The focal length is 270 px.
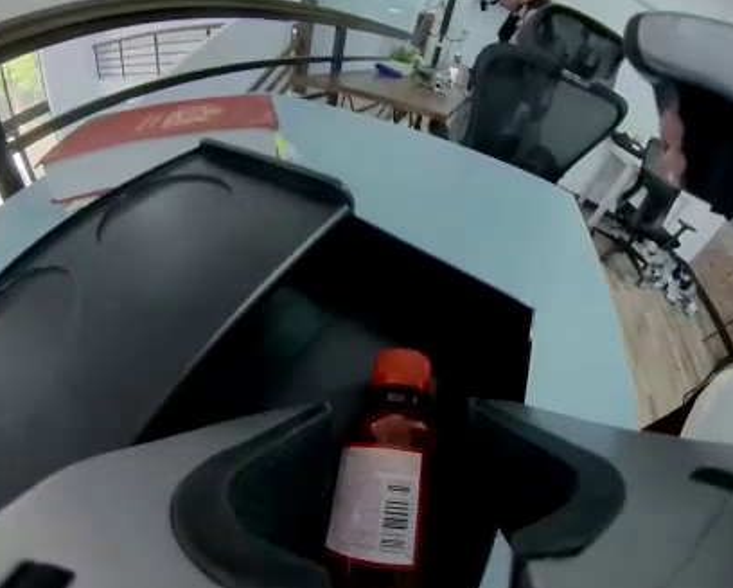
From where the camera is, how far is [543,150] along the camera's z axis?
2.237ft

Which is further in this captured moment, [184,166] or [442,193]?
[442,193]

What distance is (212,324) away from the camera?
10.5 centimetres

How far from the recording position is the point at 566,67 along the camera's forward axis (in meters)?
0.462

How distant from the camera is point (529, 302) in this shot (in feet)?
0.746

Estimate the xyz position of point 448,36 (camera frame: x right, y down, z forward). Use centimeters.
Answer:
(49.4, -174.0, 132.9)

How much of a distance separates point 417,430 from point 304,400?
0.269 ft

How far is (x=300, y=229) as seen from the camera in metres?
0.143

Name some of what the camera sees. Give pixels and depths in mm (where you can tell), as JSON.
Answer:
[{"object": "black lid", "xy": [103, 308]}, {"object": "red cap", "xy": [401, 371], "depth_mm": 123}, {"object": "small bottle", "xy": [378, 500]}]

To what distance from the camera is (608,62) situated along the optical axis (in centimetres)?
41.2

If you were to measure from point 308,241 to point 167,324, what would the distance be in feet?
0.246

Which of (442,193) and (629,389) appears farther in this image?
(442,193)

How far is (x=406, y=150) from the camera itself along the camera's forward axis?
41.6cm

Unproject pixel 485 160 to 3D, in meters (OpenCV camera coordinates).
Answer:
(0.217, -0.248, 0.436)

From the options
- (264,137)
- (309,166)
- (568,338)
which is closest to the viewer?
(568,338)

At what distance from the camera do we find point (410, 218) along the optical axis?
0.957ft

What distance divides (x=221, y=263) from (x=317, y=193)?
0.070 metres

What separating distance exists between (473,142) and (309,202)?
794 millimetres
